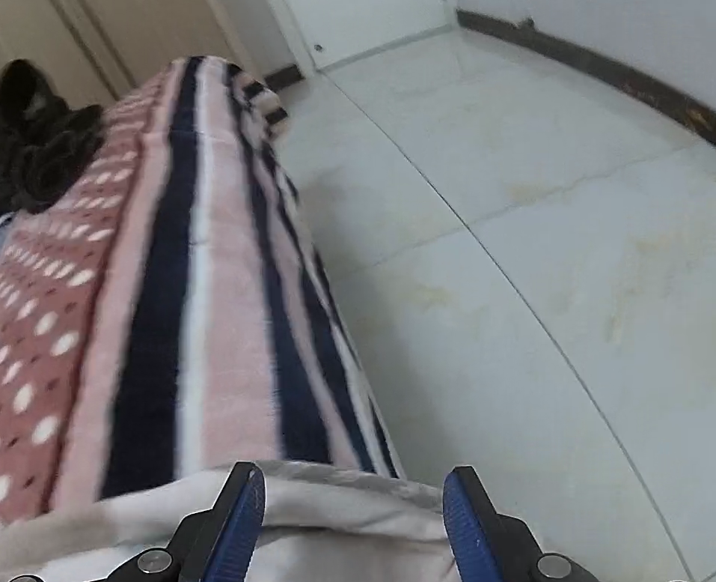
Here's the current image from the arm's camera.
depth from camera for the point at (382,170)
1261 mm.
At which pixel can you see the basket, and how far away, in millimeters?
Not in frame.
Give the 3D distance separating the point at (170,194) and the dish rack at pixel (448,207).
No dish rack in view.
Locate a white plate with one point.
No white plate in this image.
